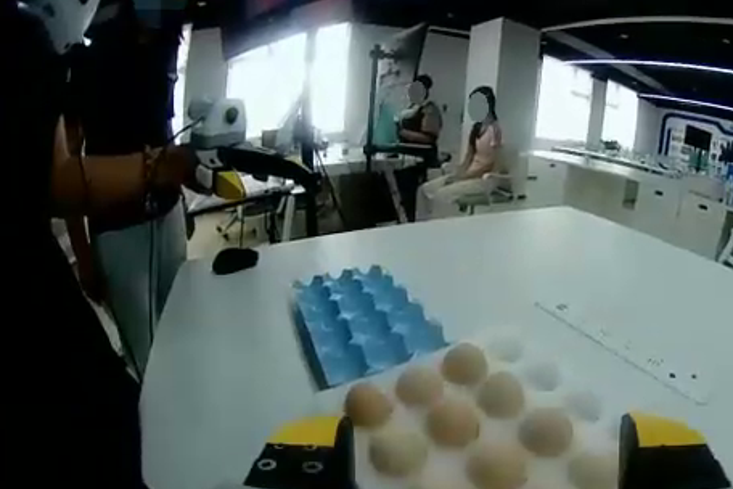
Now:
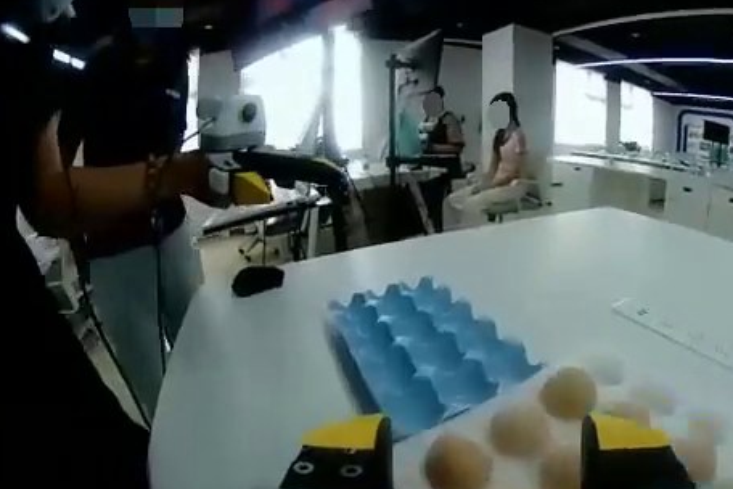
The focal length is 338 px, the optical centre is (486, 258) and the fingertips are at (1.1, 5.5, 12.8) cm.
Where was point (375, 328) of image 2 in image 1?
[327, 305]
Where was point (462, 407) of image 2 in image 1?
[381, 367]
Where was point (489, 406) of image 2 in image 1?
[401, 367]
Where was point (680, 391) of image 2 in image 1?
[570, 375]
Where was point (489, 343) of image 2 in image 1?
[415, 321]
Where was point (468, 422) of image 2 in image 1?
[384, 379]
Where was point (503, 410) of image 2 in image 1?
[410, 372]
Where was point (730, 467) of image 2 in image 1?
[589, 445]
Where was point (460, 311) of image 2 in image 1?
[398, 294]
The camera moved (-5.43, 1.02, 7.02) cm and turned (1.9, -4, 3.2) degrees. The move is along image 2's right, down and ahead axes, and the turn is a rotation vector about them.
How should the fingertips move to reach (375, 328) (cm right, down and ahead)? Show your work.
Match in image 1: (327, 305)
Lens distortion: too large to triangulate
Depth ~ 32.4 cm
Right of the camera ~ -11.2 cm
Down from the camera ~ 7.1 cm
Offset = (right, down, depth) - fingertips = (-11.2, 7.1, 32.4) - (1.1, 5.5, 12.8) = (-12.3, 1.6, 19.6) cm
Would closing now pinch that exact spot? no
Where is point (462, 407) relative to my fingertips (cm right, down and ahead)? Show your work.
Match in image 1: (381, 367)
Lens distortion: too large to triangulate
Depth ~ 22.9 cm
Right of the camera ~ -1.8 cm
Down from the camera ~ 10.9 cm
Offset = (right, down, depth) - fingertips = (-1.8, 10.9, 22.9) - (1.1, 5.5, 12.8) = (-2.9, 5.4, 10.1) cm
Would closing now pinch that exact spot? no
